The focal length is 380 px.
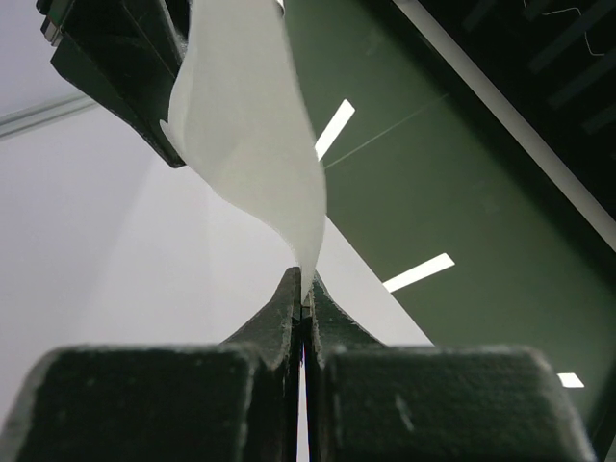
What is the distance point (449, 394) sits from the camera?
3.1cm

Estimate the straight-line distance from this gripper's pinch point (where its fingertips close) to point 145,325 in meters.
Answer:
0.649

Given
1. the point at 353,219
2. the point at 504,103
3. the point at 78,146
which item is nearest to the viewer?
the point at 78,146

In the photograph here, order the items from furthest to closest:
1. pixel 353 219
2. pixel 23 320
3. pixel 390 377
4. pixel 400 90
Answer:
pixel 400 90 > pixel 353 219 > pixel 23 320 > pixel 390 377

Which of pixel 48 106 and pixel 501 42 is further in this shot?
pixel 501 42

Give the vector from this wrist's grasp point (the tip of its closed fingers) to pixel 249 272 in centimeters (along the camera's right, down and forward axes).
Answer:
(-11.9, 6.9, 65.8)

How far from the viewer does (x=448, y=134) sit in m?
1.378

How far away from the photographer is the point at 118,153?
811 millimetres

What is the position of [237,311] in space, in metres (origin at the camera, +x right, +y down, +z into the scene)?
(-0.141, 0.161, 0.769)

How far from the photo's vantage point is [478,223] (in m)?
1.268

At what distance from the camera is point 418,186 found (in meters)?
1.240

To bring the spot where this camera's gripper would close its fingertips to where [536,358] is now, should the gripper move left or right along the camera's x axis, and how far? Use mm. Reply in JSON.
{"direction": "right", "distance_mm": 22}

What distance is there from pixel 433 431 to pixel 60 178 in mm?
892

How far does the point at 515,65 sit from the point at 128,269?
5.066ft

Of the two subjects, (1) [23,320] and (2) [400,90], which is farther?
(2) [400,90]

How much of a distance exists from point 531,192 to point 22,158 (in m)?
1.564

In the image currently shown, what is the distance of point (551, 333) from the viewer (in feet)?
3.941

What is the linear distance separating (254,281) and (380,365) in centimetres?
78.6

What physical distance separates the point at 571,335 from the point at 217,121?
57.35 inches

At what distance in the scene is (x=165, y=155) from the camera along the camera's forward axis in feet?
0.601

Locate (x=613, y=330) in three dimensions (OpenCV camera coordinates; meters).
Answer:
(1.061, 0.339, 1.289)

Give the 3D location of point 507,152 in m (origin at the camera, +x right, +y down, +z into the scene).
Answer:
(0.778, -0.308, 1.447)

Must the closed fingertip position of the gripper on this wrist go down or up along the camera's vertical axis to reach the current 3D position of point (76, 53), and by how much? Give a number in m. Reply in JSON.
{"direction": "up", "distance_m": 0.101}

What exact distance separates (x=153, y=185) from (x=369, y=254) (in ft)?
1.977

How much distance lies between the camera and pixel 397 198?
1.194 m

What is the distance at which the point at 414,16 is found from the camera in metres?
1.510

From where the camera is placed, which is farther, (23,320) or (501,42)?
(501,42)
